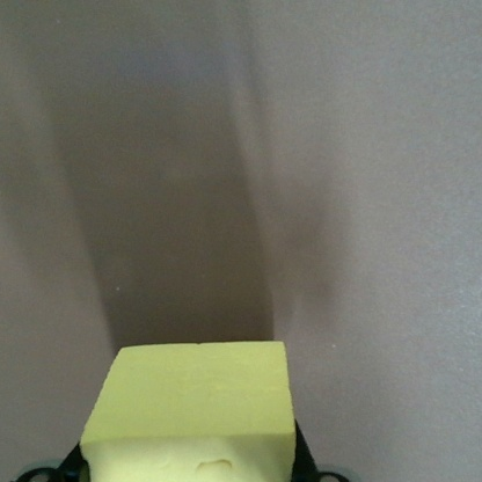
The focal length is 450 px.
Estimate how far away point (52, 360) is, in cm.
22.5
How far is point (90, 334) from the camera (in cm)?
21.3
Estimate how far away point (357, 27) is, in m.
0.14
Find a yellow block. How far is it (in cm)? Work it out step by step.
Position in the image: (188, 440)
Endpoints: (81, 448), (293, 448)
Size in pixels = 293 - 81 = 212 px
Physical size: about 5.6 cm
Distance = focal length * physical size / size in pixels = 450 * 5.6 / 212 = 11.9 cm
